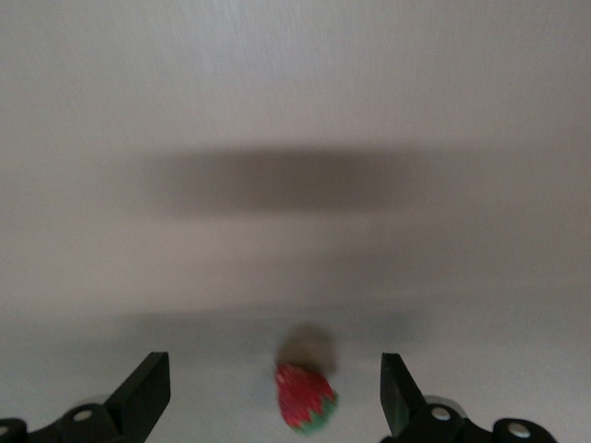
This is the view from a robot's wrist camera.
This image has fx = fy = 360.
What horizontal-and-vertical displacement aligns the gripper with the small red strawberry?
A. right 1.5 centimetres, up 2.2 centimetres
B. right 1.5 centimetres, down 2.2 centimetres
B
How far away does the small red strawberry sit from the point where this was shot?
A. 27.4 centimetres
B. 17.4 centimetres
C. 43.1 centimetres
B
